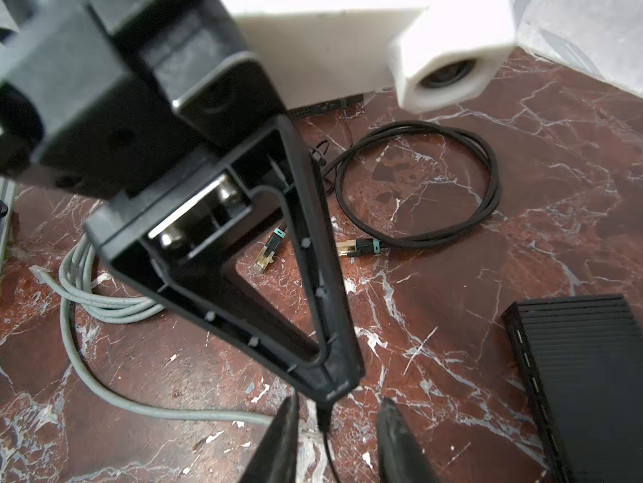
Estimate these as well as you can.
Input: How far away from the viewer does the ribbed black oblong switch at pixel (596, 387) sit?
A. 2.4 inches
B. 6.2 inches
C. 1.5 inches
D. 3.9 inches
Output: B
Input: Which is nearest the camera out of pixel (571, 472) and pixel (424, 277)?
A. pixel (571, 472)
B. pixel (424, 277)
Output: A
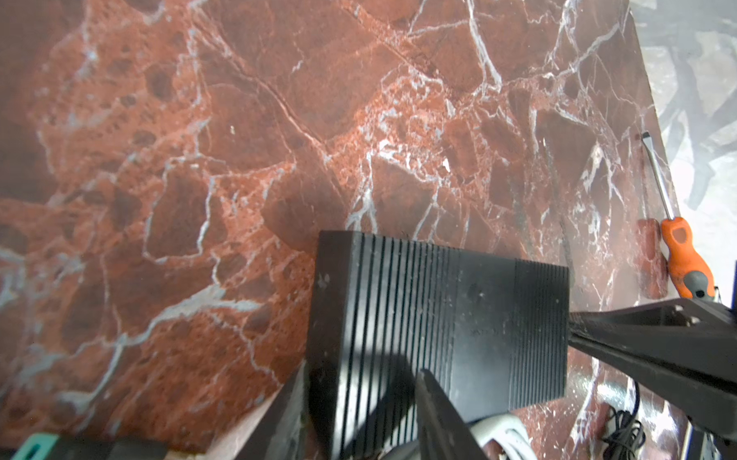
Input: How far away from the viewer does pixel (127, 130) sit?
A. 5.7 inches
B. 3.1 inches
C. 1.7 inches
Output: B
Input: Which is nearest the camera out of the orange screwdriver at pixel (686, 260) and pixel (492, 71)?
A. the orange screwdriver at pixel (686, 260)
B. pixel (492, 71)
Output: B
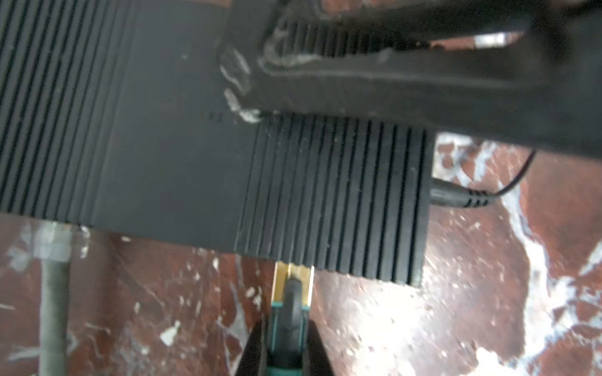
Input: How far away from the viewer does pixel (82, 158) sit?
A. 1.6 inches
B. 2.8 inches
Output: B
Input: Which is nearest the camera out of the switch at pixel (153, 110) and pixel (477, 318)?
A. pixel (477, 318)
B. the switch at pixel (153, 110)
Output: B
